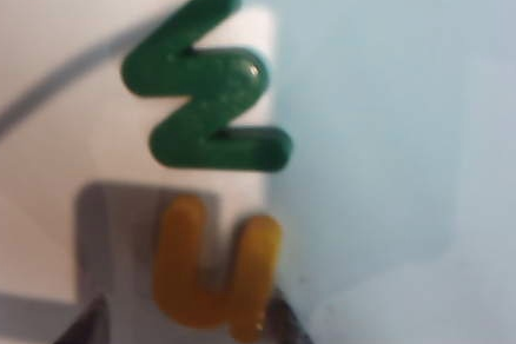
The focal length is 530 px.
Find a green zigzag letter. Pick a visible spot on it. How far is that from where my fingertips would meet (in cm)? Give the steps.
Where the fingertips would meet: pixel (191, 309), depth ≈ 9.6 cm
Green zigzag letter: pixel (223, 81), depth ≈ 8.8 cm
Ahead = object depth - fingertip depth = 8.8 - 9.6 = -0.8 cm
Right of the fingertips ≈ 0.6 cm
Down from the fingertips ≈ -4.0 cm
Straight-line distance = √(ahead² + right² + down²) = √((-0.8)² + 0.6² + (-4.0)²) = 4.1 cm
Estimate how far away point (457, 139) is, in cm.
8.7
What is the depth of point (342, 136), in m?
0.09
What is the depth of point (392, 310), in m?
0.10
